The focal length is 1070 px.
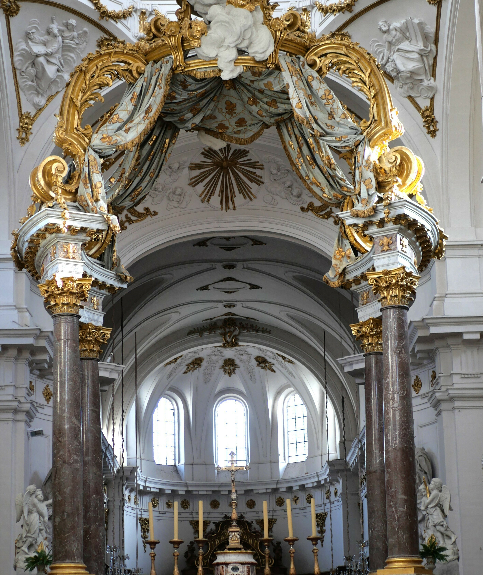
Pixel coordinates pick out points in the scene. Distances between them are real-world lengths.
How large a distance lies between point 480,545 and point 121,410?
14765 millimetres

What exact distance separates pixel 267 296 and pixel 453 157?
972 cm

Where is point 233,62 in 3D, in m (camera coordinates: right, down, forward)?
(-0.09, -2.52, 12.03)

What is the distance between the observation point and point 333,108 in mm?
12196

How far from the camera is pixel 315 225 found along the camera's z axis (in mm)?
20076

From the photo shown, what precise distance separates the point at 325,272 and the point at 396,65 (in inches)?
258

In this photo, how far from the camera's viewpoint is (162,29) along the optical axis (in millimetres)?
12191

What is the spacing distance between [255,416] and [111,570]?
1034 cm

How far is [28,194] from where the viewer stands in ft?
55.9

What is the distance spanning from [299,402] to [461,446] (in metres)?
16.4

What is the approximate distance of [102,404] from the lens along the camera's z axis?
26980mm

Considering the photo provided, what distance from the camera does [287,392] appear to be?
106 ft

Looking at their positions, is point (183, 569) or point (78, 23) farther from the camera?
point (183, 569)

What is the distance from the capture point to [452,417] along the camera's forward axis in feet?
52.6

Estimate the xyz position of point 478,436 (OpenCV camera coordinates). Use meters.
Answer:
(3.51, 2.20, 15.85)

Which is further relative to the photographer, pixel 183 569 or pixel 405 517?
pixel 183 569

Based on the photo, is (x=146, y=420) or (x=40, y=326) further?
(x=146, y=420)

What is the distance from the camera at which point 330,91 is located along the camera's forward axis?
12.3 metres

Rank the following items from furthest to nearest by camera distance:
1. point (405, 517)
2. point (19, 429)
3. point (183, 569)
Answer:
point (183, 569), point (19, 429), point (405, 517)

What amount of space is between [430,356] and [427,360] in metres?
0.19

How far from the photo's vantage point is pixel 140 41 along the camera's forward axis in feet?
40.0

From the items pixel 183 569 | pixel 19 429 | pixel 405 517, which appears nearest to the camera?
pixel 405 517

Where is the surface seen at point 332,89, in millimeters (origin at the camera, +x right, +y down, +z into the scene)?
(1463, -3191, 17350)
